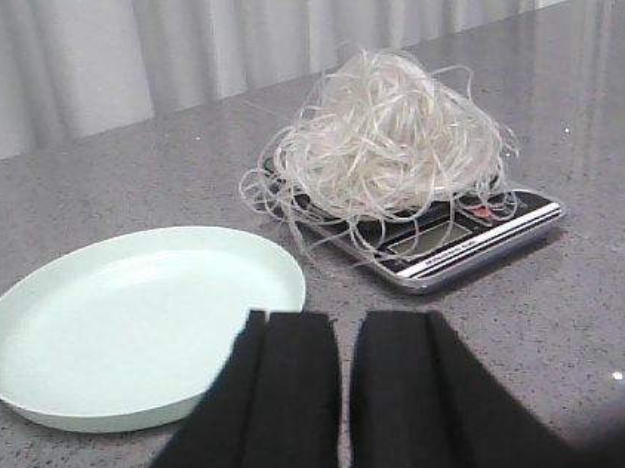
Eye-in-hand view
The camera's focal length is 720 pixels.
At what distance from the camera does pixel (449, 30) appear? 103.0 cm.
Looking at this photo, what's the depth of pixel (393, 30)? 97.1 cm.
Depth-wise, pixel (622, 86) or pixel (305, 156): which comes first? Pixel (305, 156).
camera distance: pixel (191, 5) less than pixel (335, 295)? Yes or no? No.
distance from camera to pixel (357, 73)? 49.7 cm.
Tell me the distance between pixel (393, 30) and pixel (305, 156). 54.2 cm.
How much is the distance from pixel (191, 5) to pixel (335, 295)? 49.8 cm.
